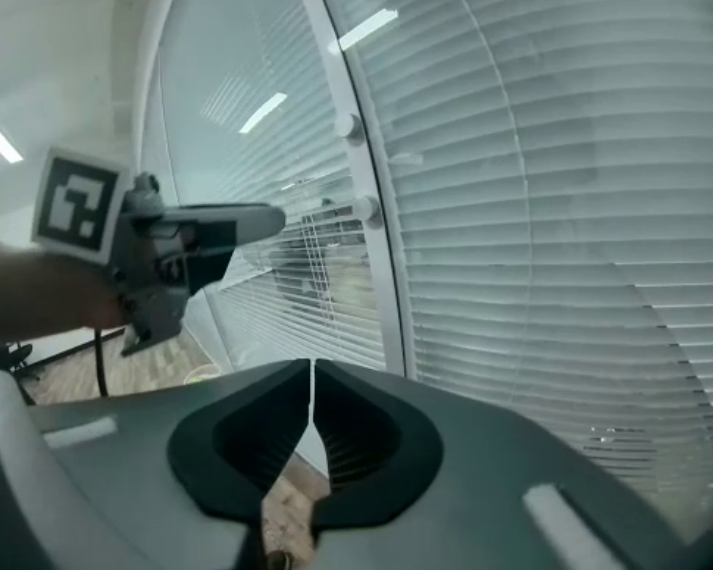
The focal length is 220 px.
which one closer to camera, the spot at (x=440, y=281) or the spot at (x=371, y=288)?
The spot at (x=440, y=281).

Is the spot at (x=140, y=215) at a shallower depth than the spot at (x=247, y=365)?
Yes.

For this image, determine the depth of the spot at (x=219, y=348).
Approximately 1105 mm.

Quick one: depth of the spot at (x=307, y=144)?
Approximately 290 mm.

